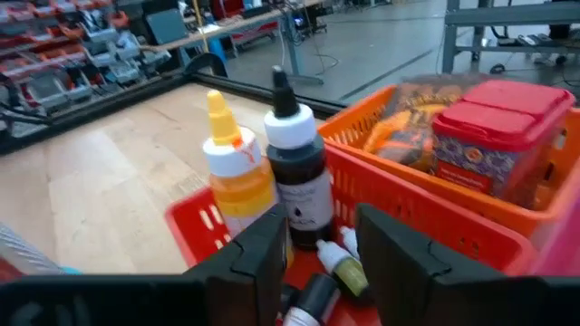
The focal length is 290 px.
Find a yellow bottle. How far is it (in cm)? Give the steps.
Pixel: (242, 185)
Edges: (209, 168), (260, 150)
Size in the image = sqrt((260 - 209)^2 + (168 - 150)^2) = 54 px
Real size ≈ 2.6 cm
Depth = focal length * real size / size in the image = 290 * 2.6 / 54 = 14.0 cm
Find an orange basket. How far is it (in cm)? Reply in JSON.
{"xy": [345, 130], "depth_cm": 24.2}
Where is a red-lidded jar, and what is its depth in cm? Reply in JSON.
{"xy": [496, 130], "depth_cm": 13.5}
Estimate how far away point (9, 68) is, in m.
1.613
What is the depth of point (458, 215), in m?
0.133
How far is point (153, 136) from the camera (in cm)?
43.4
